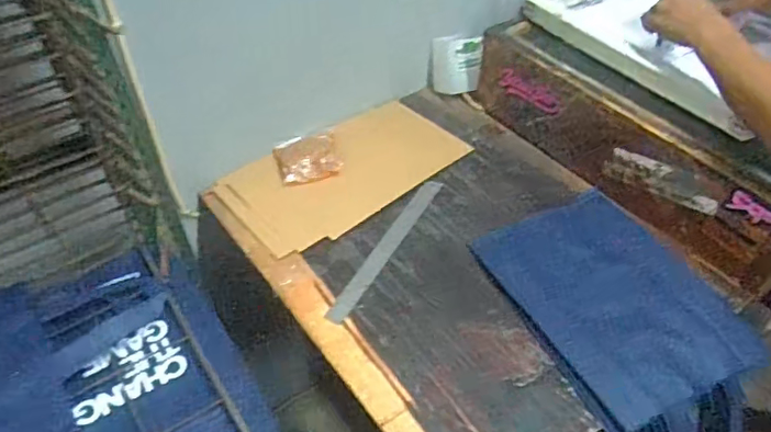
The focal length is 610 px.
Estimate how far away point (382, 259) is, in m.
0.952
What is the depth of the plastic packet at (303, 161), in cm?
108.1
